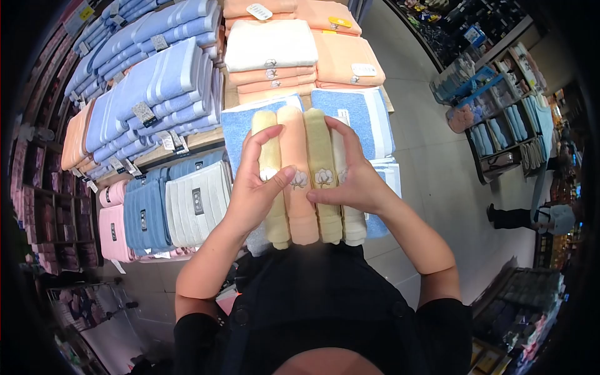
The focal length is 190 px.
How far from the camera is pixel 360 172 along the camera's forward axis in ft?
0.75

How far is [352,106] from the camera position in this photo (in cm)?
40.9

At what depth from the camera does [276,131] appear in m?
0.23

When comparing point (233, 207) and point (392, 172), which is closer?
point (233, 207)

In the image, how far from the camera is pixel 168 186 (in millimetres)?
399

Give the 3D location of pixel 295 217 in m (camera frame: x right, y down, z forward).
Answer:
(-0.010, 0.041, 0.243)

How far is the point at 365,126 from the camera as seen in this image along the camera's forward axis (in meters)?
0.41

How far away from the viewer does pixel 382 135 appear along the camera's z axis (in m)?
0.42

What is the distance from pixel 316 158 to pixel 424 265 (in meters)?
0.25

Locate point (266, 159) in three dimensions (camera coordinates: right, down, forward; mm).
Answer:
(-47, -31, 236)

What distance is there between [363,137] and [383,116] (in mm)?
90

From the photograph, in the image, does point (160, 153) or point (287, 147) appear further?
point (160, 153)

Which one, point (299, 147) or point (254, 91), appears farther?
point (254, 91)

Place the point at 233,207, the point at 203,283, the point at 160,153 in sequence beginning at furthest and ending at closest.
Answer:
the point at 160,153 > the point at 203,283 > the point at 233,207

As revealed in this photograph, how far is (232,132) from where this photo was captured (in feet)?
1.25

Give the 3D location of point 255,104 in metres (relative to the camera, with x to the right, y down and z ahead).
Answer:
(-0.108, -0.176, 0.391)

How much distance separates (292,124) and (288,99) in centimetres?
20.3

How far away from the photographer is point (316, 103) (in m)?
0.40

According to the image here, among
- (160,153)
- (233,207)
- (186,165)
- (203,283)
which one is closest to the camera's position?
(233,207)

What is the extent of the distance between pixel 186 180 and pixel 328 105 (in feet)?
1.25

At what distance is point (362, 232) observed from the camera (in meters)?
0.25

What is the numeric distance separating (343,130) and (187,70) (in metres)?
0.28

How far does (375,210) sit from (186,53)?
0.41 m
